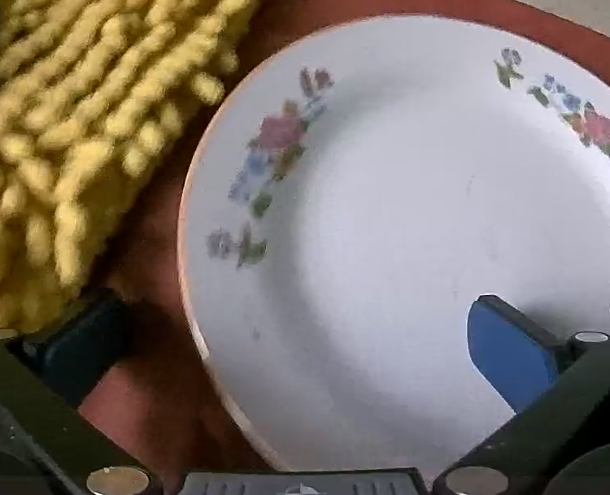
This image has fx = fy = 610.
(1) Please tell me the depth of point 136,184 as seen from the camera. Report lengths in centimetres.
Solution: 16.9
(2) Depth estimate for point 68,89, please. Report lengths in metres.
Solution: 0.171
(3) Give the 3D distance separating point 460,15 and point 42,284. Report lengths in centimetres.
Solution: 18.5
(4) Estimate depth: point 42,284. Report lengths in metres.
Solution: 0.149
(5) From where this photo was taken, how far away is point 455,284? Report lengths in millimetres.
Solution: 171
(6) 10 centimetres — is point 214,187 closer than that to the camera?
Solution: No.
